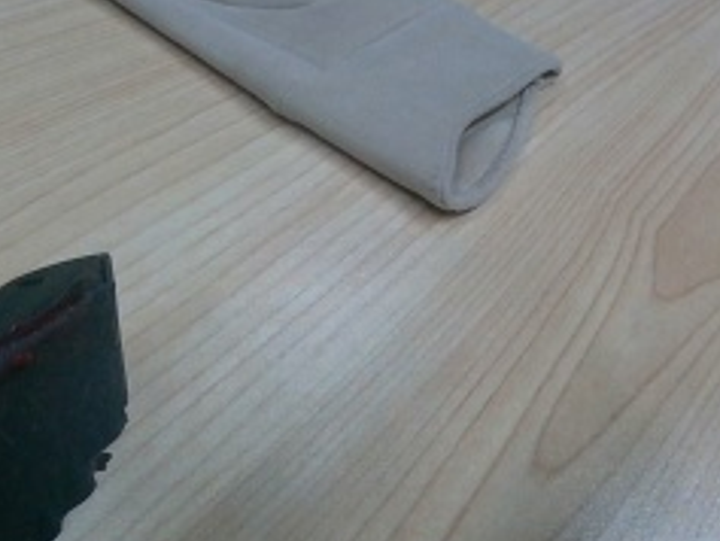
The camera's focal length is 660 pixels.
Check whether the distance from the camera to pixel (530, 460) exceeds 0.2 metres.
no
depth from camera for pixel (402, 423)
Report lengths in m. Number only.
0.129
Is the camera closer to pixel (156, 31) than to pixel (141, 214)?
no
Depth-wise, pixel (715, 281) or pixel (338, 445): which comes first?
pixel (338, 445)
